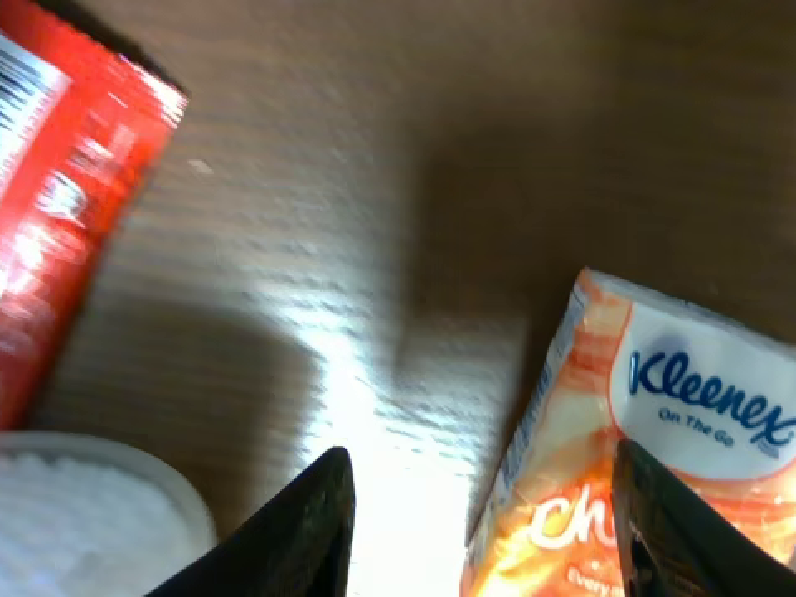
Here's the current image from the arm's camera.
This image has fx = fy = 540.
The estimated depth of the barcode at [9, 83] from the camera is 4in.
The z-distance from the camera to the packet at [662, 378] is 4in.
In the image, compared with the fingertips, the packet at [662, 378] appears higher.
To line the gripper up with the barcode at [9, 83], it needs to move 3in left.
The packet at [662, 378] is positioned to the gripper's right.
